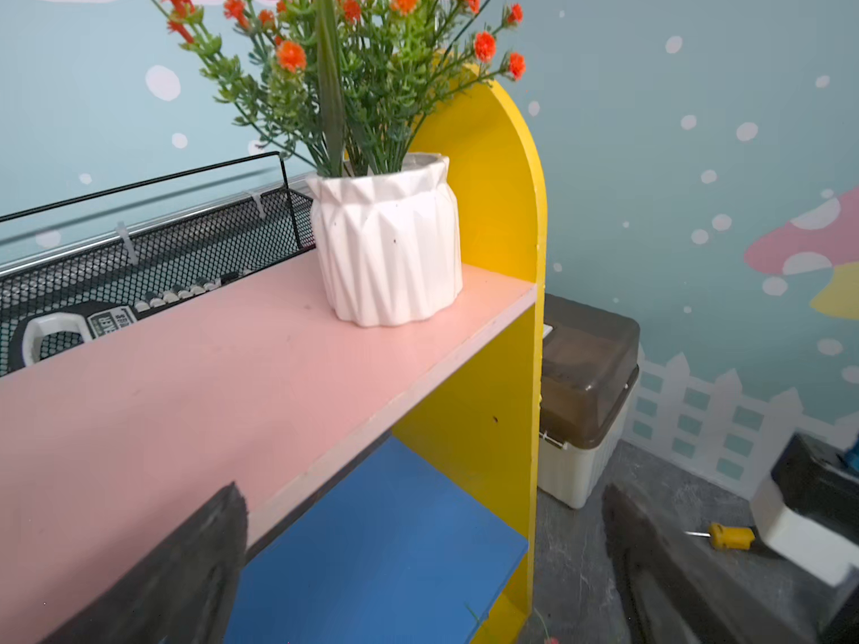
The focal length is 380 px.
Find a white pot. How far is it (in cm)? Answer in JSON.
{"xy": [384, 222], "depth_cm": 19.5}
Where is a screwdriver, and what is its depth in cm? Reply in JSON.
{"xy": [729, 536], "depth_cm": 46.2}
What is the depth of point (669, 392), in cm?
58.2
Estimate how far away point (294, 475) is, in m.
0.14
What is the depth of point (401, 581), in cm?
34.8
